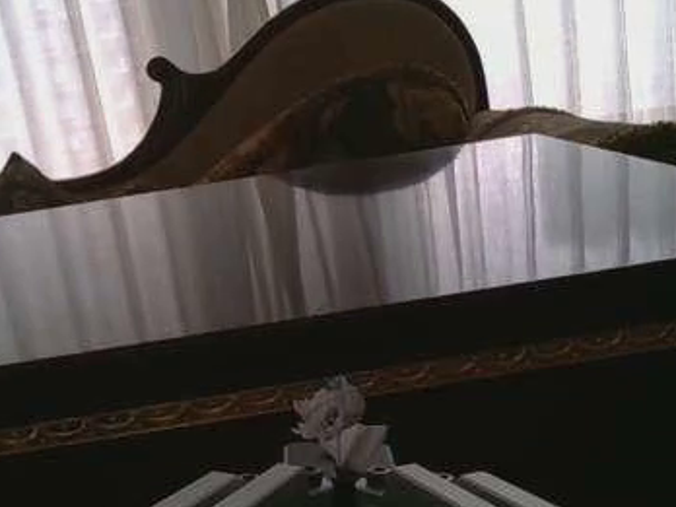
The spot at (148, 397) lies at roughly 1.0 ft from the camera.
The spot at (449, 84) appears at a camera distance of 5.7 ft.
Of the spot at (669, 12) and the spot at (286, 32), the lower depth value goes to the spot at (286, 32).
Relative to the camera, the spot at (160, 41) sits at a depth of 8.0 ft.
